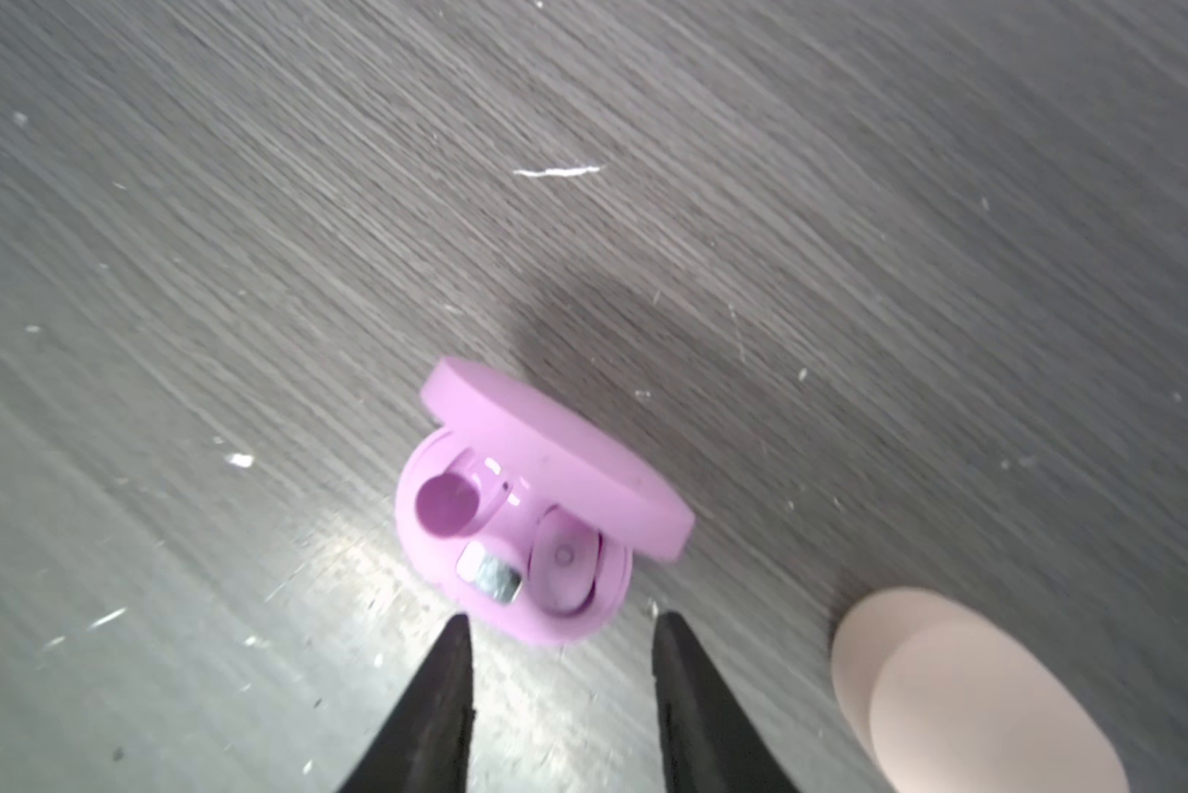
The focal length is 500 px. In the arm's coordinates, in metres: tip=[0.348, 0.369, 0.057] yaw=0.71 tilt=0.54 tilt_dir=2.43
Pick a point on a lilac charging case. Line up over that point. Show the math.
Lilac charging case: at (488, 524)
Where the gripper would land: (573, 594)
Gap right in the image ≈ -0.020 m
Gap up in the image ≈ 0.015 m
Image right, in the arm's axes = (cos(yaw), sin(yaw)) = (cos(0.71), sin(0.71)) = (0.758, 0.652)
Image up, in the arm's axes = (-sin(yaw), cos(yaw)) = (-0.652, 0.758)
Move = gap right × image right + gap up × image up = -0.020 × (0.758, 0.652) + 0.015 × (-0.652, 0.758) = (-0.025, -0.002) m
Target = tip + move = (0.348, 0.369) + (-0.025, -0.002) = (0.323, 0.367) m
Length of the move = √((-0.025)² + (-0.002)²) = 0.025 m
Lined up already (within 0.02 m)? 0.025 ≥ 0.02, so no
